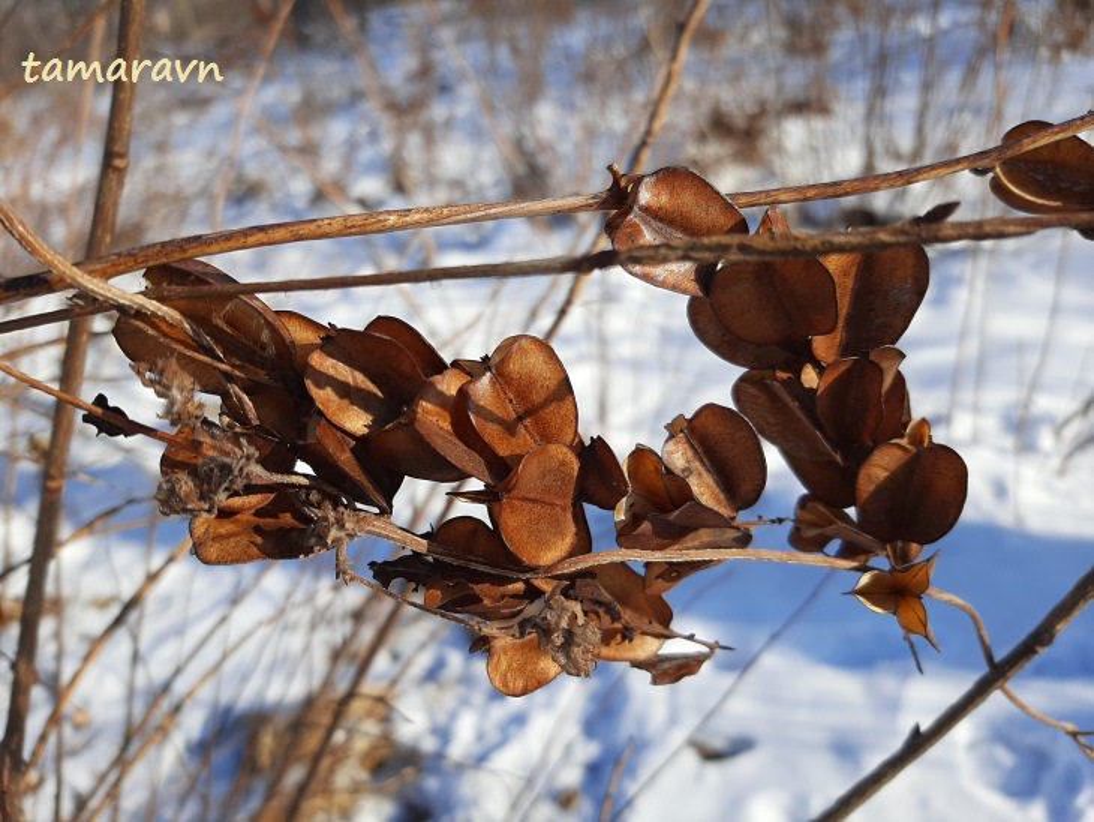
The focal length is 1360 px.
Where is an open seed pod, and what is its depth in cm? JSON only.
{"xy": [670, 222], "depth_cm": 20.4}
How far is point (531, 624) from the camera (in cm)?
20.0
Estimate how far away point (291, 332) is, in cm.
20.6
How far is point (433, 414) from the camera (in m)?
0.196
